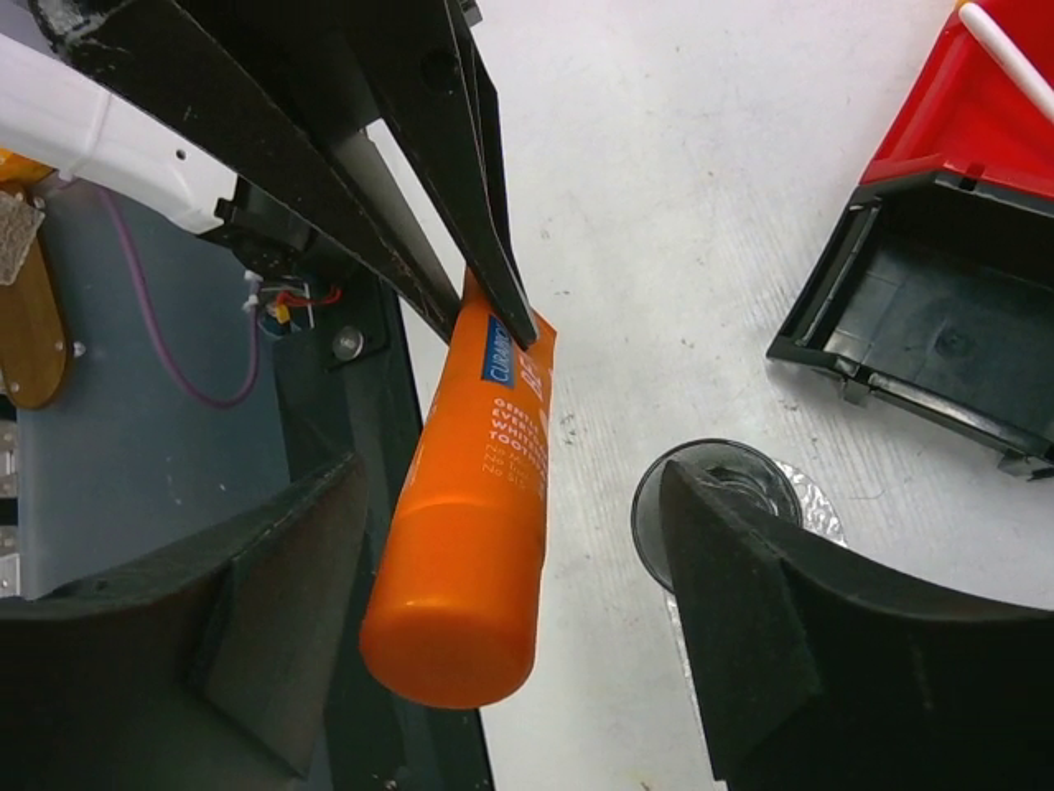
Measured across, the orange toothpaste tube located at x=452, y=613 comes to 3 centimeters.
